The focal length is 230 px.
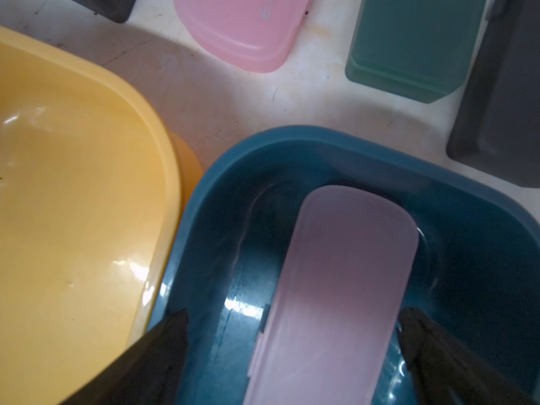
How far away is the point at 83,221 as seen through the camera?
0.546 ft

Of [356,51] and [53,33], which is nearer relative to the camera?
[356,51]

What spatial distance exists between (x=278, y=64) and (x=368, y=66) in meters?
0.059

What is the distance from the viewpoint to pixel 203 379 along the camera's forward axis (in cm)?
16.3

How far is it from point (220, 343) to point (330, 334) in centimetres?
7.6

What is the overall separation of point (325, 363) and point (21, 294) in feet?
0.685

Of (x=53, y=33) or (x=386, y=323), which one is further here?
(x=53, y=33)

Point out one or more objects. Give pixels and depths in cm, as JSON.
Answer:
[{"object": "black pencil case", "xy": [533, 105], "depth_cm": 12.5}]

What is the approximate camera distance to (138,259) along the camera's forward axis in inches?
6.48

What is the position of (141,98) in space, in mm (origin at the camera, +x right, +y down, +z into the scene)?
(-52, -40, 98)

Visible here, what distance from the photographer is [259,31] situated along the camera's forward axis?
14.3 cm

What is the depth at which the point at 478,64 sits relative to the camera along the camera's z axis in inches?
5.62

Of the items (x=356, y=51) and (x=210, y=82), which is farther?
(x=210, y=82)

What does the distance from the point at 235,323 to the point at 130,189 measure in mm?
111

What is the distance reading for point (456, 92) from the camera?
15.1 centimetres

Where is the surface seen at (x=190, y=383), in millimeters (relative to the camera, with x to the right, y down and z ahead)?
(-52, 112, 157)

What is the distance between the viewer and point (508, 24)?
128 mm

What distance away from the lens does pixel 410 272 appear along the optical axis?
13.8 centimetres
